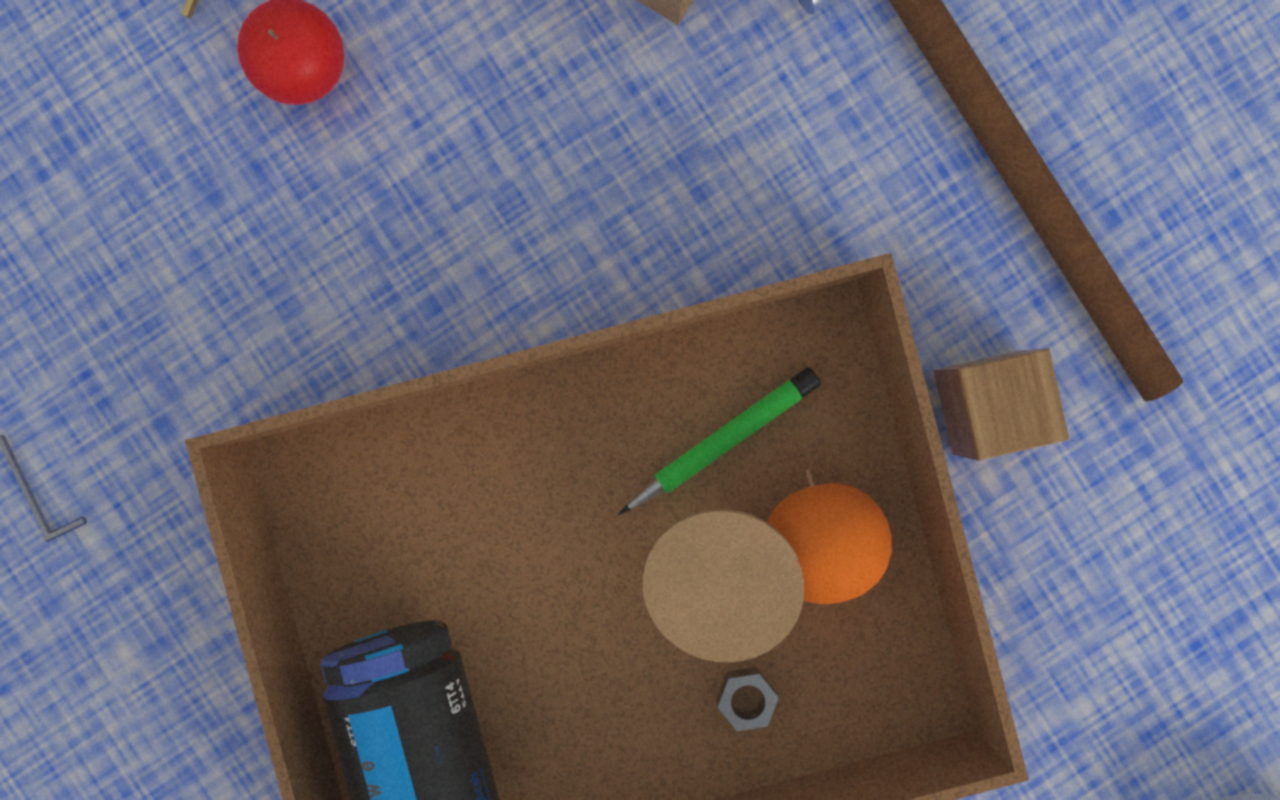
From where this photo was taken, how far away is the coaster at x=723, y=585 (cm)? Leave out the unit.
61.7
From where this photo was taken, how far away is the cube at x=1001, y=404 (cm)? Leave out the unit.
62.7
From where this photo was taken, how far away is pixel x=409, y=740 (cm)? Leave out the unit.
60.2
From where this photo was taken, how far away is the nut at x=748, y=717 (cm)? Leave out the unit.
66.8
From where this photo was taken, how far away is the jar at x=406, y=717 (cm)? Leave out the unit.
60.2
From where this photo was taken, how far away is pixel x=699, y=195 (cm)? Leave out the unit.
67.8
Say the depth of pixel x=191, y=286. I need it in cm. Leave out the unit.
67.9
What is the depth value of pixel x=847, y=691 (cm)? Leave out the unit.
68.0
